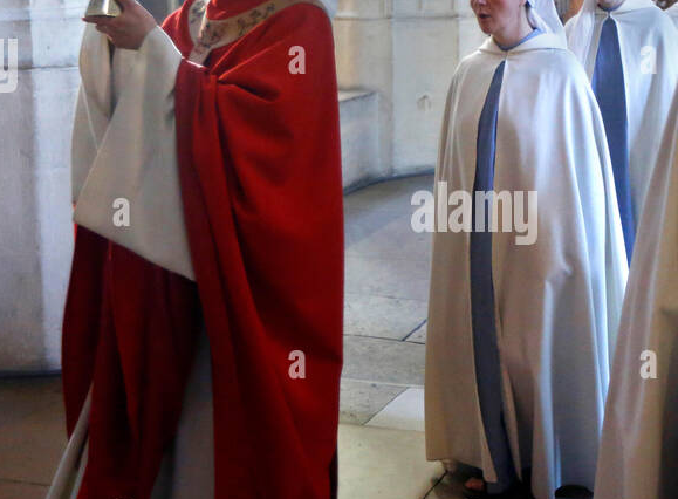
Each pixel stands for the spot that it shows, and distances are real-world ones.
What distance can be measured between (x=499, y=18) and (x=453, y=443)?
152cm

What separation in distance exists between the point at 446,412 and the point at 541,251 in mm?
685

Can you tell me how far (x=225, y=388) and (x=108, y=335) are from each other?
32 cm

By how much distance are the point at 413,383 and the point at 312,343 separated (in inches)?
104

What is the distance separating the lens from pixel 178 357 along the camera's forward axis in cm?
309

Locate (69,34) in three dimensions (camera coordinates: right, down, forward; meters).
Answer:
(-1.19, -0.95, 5.83)

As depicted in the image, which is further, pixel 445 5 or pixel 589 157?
pixel 445 5

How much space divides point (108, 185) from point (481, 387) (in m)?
1.89

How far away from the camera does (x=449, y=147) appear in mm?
4587

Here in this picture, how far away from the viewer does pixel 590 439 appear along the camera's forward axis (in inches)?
174

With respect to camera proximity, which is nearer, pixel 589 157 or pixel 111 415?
pixel 111 415

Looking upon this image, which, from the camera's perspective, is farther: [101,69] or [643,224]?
[643,224]

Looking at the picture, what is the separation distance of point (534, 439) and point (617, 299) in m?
0.64

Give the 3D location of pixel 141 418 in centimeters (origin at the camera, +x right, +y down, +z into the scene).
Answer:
(-47, 40, 309)

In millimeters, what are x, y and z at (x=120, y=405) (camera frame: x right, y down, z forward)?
(-527, 379, 3152)

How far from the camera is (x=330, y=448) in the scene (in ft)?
10.8

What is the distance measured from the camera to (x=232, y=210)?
119 inches

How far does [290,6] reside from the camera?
3176 millimetres

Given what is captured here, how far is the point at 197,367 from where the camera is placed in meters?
3.16

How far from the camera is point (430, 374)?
459 cm

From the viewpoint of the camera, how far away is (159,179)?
302 cm

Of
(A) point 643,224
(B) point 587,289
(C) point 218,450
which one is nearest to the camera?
(C) point 218,450

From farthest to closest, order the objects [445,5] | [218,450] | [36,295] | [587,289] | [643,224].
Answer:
[445,5]
[36,295]
[587,289]
[643,224]
[218,450]
